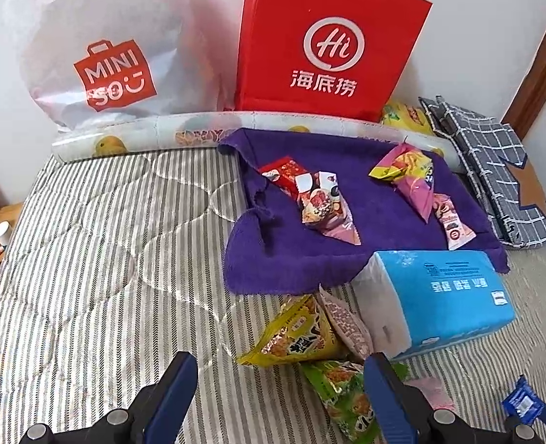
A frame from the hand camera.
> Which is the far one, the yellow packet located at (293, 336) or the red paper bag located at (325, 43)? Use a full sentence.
When the yellow packet located at (293, 336) and the red paper bag located at (325, 43) are compared by camera distance, the farther is the red paper bag.
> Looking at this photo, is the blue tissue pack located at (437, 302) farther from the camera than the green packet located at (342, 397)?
Yep.
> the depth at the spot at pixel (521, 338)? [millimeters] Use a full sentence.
The spot at pixel (521, 338) lies at roughly 270 mm from the camera.
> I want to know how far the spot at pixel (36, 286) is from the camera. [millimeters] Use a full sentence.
The spot at pixel (36, 286) appears at a camera distance of 224 mm.
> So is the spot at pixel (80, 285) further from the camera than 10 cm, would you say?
Yep.
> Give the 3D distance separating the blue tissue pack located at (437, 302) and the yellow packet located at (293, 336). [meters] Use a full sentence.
The distance of the blue tissue pack located at (437, 302) from the yellow packet located at (293, 336) is about 0.125 m.
